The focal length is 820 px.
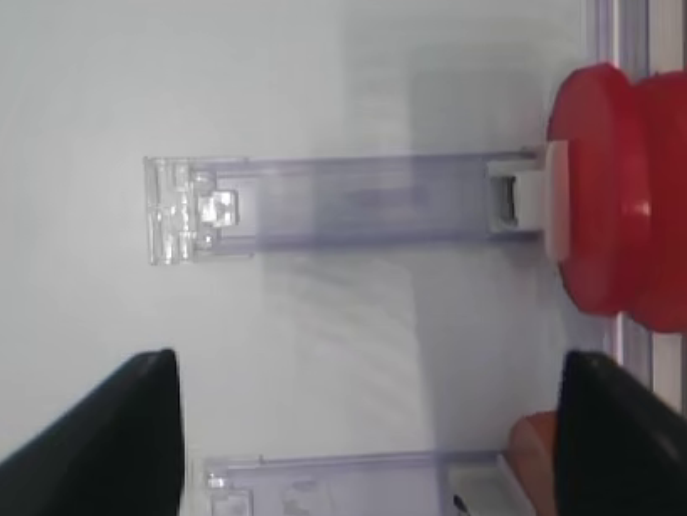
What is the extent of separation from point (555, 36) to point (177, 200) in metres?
0.154

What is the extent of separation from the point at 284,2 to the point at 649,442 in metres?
0.243

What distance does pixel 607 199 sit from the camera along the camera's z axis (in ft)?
0.785

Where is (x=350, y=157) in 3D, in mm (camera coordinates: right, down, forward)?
(2, -38, 306)

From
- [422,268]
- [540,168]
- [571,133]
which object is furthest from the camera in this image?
[422,268]

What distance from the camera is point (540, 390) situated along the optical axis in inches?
12.72

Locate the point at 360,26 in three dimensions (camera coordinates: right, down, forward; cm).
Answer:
(0.6, -8.6, 30.0)

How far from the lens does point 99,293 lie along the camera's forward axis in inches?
12.21

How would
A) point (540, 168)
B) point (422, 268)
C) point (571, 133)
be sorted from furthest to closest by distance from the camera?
point (422, 268) > point (540, 168) > point (571, 133)

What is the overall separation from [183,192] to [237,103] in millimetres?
39

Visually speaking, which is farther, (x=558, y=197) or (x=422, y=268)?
(x=422, y=268)

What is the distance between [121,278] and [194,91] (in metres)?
0.074

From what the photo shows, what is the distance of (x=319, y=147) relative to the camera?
30.5cm

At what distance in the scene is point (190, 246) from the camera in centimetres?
30.9

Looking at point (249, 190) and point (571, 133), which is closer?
point (571, 133)

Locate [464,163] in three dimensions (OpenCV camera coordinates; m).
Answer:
(0.046, -0.036, 0.308)

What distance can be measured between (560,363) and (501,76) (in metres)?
0.113

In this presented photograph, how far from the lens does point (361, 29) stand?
0.300 metres

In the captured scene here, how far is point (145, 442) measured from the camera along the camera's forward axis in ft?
0.340

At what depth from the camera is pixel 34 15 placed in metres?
0.295

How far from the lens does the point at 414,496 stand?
0.326m

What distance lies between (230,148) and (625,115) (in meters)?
0.142

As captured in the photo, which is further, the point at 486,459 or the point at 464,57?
the point at 486,459
